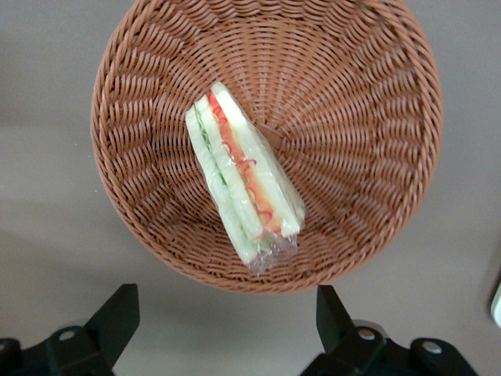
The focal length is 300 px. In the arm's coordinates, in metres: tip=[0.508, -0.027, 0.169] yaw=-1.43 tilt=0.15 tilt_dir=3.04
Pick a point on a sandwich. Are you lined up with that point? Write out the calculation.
Sandwich: pixel (243, 184)
Going straight down, the gripper lands at: (236, 247)
Gap right in the image: about 0.003 m
Gap up in the image: about 0.039 m
Image right, in the arm's axes = (cos(yaw), sin(yaw)) = (cos(-1.43), sin(-1.43)) = (0.140, -0.990)
Image up, in the arm's axes = (-sin(yaw), cos(yaw)) = (0.990, 0.140)
Move = gap right * image right + gap up * image up = 0.003 * (0.140, -0.990) + 0.039 * (0.990, 0.140) = (0.039, 0.002) m
Target = tip + move = (0.508, -0.027) + (0.039, 0.002) = (0.547, -0.025) m
Length of the move = sqrt(0.039^2 + 0.002^2) = 0.039 m
Lined up (within 0.02 m)? 0.039 >= 0.02, so no
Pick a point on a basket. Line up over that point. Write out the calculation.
Basket: pixel (352, 117)
Going straight down, the gripper lands at: (236, 247)
Gap right in the image: about 0.102 m
Gap up in the image: about 0.078 m
Image right, in the arm's axes = (cos(yaw), sin(yaw)) = (cos(-1.43), sin(-1.43)) = (0.140, -0.990)
Image up, in the arm's axes = (-sin(yaw), cos(yaw)) = (0.990, 0.140)
Move = gap right * image right + gap up * image up = 0.102 * (0.140, -0.990) + 0.078 * (0.990, 0.140) = (0.091, -0.090) m
Target = tip + move = (0.508, -0.027) + (0.091, -0.090) = (0.599, -0.117) m
Length of the move = sqrt(0.091^2 + (-0.090)^2) = 0.128 m
Lined up to begin with (within 0.02 m)? 0.128 >= 0.02, so no
